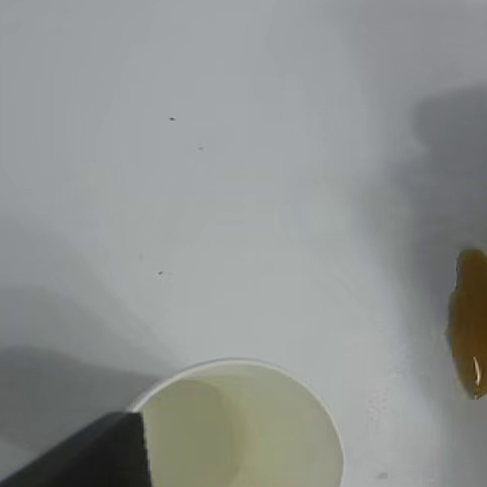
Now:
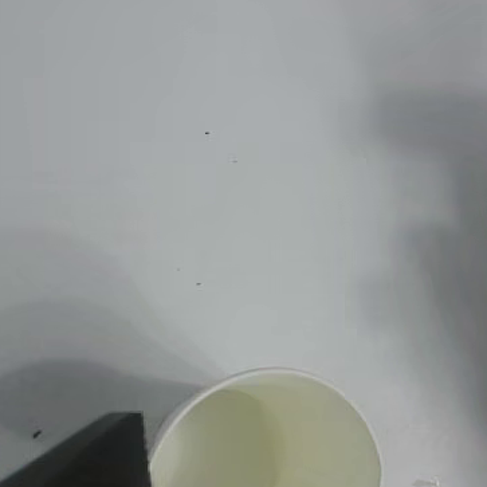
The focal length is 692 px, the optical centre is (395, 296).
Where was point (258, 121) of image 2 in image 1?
[223, 107]
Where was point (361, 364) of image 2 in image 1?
[326, 355]
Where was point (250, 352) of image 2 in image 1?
[212, 342]
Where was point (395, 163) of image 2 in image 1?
[362, 153]
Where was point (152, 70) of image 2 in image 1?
[113, 52]
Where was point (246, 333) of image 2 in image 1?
[208, 323]
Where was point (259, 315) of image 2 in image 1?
[222, 305]
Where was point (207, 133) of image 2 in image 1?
[170, 118]
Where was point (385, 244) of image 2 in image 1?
[352, 235]
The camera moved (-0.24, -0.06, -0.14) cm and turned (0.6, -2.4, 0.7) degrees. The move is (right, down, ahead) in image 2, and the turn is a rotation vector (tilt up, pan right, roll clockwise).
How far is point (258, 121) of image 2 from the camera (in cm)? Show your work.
Match in image 1: (223, 107)
Lens distortion: small
Corrected for the turn = (223, 107) rotated by (-0.6, 2.4, -0.7) degrees = (252, 118)
Parallax in x = 252 - 258 = -6 px, too small to triangulate
Depth ≈ 29.5 cm
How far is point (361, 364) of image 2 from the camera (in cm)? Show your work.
Match in image 1: (326, 355)
Lens distortion: small
Corrected for the turn = (326, 355) rotated by (-0.6, 2.4, -0.7) degrees = (356, 363)
Parallax in x = 356 - 361 = -5 px, too small to triangulate
Depth ≈ 30.5 cm
